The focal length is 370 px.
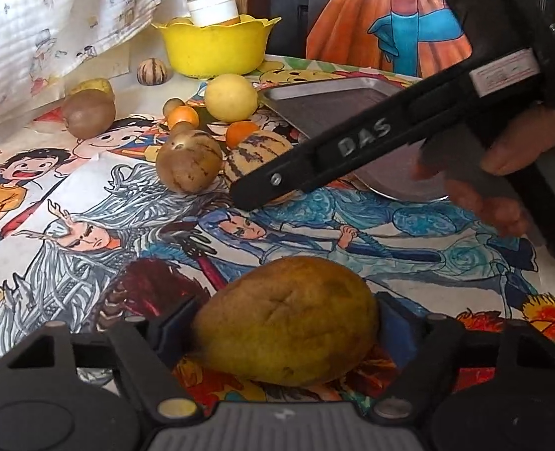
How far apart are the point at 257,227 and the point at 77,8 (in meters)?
0.400

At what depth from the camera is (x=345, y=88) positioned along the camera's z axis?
1.647 feet

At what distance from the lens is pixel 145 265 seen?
194 mm

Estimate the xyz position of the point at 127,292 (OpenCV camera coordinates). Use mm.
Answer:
(-75, 34, 173)

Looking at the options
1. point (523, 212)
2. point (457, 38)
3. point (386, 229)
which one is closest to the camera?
point (523, 212)

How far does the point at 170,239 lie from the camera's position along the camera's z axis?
0.711 ft

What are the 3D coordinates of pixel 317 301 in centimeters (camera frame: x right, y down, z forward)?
(1.4, 2.6, 12.5)

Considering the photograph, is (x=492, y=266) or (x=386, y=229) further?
(x=386, y=229)

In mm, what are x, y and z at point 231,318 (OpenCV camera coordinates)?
(-16, 32, 126)

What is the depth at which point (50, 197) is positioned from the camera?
24.7 cm

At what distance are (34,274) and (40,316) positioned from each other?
0.038 meters

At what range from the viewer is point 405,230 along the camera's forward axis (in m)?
0.236

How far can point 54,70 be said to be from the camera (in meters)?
0.354

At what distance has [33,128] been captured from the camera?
0.361 meters

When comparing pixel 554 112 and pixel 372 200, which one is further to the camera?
pixel 372 200

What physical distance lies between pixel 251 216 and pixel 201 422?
196 millimetres

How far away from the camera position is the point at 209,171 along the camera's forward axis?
255mm

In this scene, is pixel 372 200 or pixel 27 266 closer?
pixel 27 266

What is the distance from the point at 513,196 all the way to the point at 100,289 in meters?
0.224

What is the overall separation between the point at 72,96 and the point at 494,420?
17.05 inches

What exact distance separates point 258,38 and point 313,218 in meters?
0.421

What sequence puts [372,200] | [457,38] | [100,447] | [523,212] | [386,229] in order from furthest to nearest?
1. [457,38]
2. [372,200]
3. [386,229]
4. [523,212]
5. [100,447]

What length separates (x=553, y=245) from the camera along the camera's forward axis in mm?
168
